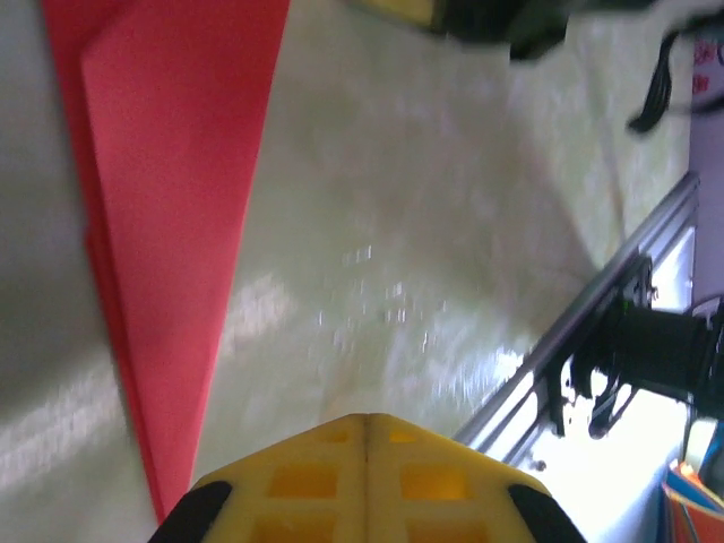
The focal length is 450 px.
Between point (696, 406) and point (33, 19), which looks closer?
point (33, 19)

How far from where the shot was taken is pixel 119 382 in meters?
0.120

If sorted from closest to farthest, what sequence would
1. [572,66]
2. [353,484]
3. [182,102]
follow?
[353,484]
[182,102]
[572,66]

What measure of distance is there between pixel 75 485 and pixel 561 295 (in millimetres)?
295

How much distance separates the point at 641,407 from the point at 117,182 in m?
0.572

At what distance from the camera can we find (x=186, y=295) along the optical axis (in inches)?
5.11

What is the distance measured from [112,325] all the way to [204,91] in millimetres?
70

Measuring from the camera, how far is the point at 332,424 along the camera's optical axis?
0.276 feet

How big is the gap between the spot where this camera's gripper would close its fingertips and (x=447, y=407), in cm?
14.9

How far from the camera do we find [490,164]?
0.230 metres

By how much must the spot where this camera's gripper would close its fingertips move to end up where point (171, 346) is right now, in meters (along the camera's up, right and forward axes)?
(0.008, -0.057, 0.034)

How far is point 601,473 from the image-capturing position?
17.00 inches

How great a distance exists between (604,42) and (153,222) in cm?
32.7

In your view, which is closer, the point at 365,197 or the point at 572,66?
the point at 365,197

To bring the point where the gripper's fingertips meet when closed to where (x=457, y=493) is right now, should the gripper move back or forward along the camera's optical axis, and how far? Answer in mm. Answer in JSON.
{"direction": "back", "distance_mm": 24}

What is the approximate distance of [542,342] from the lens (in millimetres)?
301

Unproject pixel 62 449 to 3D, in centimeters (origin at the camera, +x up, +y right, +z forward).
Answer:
(-4.6, -7.7, 11.3)

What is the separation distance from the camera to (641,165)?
39.7cm

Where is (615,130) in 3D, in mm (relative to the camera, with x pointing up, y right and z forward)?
(110, 198, 344)

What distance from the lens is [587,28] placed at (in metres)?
0.287

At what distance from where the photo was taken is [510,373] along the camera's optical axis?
276 millimetres

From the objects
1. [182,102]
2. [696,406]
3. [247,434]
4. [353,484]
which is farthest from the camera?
[696,406]

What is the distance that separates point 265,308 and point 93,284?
0.170 feet

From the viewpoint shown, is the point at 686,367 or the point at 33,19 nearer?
the point at 33,19

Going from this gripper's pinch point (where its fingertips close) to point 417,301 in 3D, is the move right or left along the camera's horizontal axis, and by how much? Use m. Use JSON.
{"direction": "right", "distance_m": 0.024}

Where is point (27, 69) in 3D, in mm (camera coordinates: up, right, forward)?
(45, -75, 99)

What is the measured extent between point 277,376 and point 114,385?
0.053 metres
